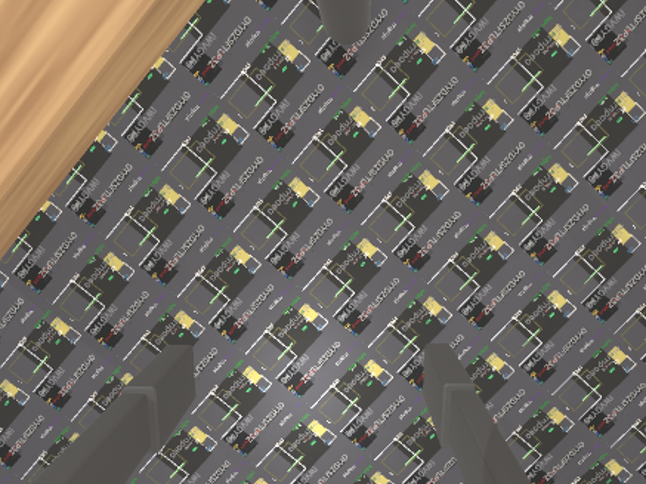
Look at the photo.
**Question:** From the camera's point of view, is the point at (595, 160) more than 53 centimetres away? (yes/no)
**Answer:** Yes

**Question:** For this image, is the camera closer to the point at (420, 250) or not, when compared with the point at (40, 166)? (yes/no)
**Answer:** No

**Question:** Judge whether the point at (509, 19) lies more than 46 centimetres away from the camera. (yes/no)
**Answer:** Yes

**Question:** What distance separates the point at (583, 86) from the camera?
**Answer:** 73.1 centimetres

